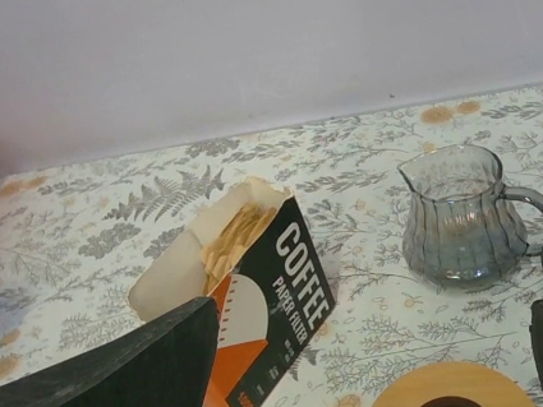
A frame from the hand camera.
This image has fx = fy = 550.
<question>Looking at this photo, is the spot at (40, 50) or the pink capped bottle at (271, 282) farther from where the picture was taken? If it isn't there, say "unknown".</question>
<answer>unknown</answer>
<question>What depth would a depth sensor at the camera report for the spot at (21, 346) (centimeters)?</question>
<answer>58.9 cm.</answer>
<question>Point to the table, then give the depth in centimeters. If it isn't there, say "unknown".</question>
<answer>(378, 300), 47.5 cm</answer>
